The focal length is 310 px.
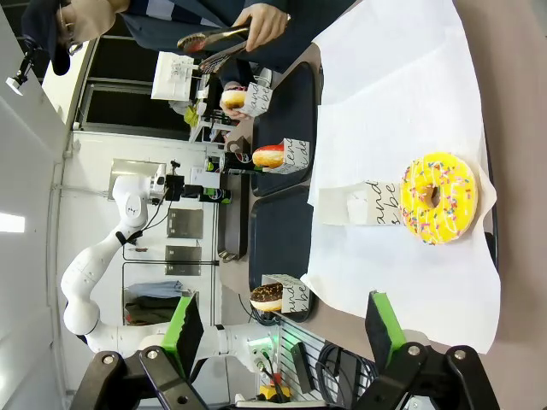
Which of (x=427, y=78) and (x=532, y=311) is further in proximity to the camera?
(x=427, y=78)

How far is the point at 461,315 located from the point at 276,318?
0.844m

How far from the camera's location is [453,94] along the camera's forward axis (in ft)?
0.937

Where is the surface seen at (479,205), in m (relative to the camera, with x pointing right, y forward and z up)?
(0.195, 0.248, 0.005)

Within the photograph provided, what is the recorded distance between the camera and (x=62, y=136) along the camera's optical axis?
2.777 metres

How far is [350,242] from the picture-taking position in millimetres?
437

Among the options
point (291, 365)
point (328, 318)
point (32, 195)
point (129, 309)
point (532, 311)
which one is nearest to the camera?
point (532, 311)

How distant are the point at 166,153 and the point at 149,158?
0.207 m

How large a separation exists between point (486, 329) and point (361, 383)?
1.508 ft

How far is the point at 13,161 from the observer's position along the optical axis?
1876mm

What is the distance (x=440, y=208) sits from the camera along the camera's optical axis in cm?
26.8

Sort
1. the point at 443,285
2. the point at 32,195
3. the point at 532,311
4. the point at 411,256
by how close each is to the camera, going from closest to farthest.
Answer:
the point at 532,311, the point at 443,285, the point at 411,256, the point at 32,195

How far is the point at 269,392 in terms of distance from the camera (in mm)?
947

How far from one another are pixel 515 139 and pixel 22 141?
118.19 inches

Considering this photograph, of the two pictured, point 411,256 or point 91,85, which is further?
point 91,85

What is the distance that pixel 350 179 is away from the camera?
0.440m

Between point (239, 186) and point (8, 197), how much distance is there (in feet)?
7.450

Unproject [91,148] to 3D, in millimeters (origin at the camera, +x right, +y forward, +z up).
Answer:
(-2199, 3220, 757)

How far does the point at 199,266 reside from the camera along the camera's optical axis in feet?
11.109

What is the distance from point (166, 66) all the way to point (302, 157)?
2.160 meters

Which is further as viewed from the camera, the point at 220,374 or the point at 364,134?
the point at 220,374

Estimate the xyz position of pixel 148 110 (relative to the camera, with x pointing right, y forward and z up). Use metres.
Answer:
(-1.565, 3.500, 1.252)

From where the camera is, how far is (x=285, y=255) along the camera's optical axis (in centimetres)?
64.8
